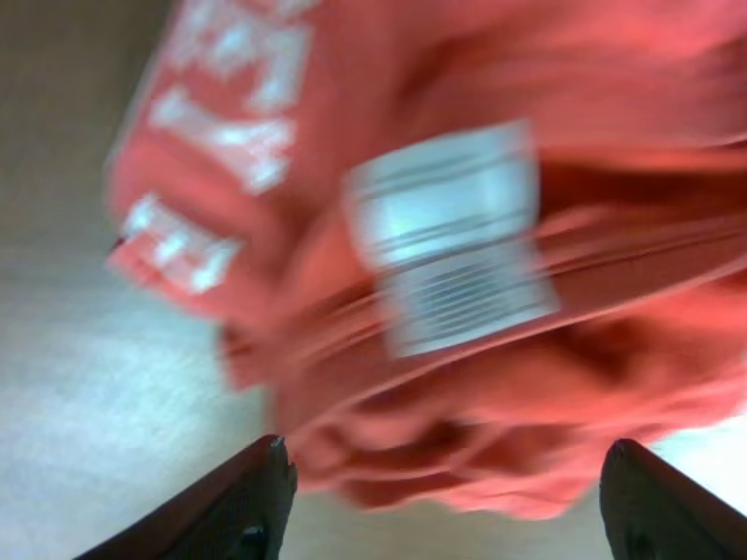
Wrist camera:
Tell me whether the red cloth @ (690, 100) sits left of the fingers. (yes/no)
no
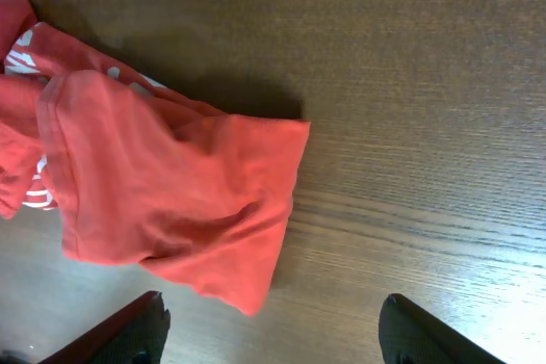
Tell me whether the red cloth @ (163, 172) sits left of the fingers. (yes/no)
yes
